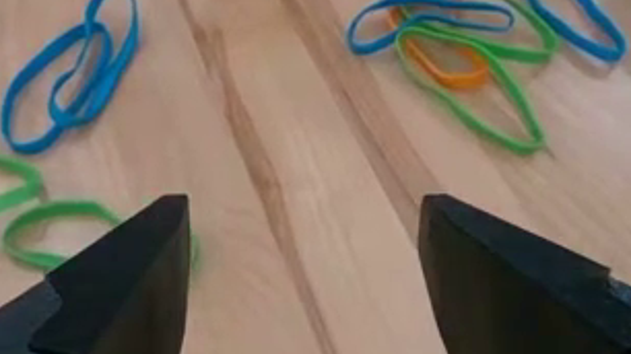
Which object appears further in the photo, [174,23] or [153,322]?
[174,23]

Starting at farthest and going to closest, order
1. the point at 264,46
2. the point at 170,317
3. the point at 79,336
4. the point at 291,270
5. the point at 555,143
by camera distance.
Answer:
the point at 264,46 → the point at 555,143 → the point at 291,270 → the point at 170,317 → the point at 79,336

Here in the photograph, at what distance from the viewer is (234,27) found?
12.35 inches

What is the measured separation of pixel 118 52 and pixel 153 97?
34 millimetres

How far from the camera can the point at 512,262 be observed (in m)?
0.08

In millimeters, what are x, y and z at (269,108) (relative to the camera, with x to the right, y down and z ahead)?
(-21, -30, 286)

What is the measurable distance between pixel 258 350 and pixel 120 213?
75mm

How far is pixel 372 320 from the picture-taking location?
23.5cm

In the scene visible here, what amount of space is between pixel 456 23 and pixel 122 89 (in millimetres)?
157

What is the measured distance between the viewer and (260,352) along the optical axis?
226mm

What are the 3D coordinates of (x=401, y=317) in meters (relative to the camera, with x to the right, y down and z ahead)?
(0.028, 0.048, 0.236)

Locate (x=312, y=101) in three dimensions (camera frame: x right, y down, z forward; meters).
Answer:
(-0.002, -0.033, 0.290)

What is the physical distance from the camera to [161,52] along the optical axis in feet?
0.99

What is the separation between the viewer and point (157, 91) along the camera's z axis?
0.29 m

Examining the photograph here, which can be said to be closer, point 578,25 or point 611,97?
point 611,97

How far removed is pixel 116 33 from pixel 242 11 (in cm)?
6.2

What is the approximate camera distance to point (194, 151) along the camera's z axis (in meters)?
0.27

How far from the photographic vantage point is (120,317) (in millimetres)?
67

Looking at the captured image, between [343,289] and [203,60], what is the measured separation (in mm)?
125

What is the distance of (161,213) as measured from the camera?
0.314ft

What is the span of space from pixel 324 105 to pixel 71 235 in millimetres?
117

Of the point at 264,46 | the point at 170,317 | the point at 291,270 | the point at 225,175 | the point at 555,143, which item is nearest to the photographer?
the point at 170,317

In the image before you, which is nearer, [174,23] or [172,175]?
[172,175]
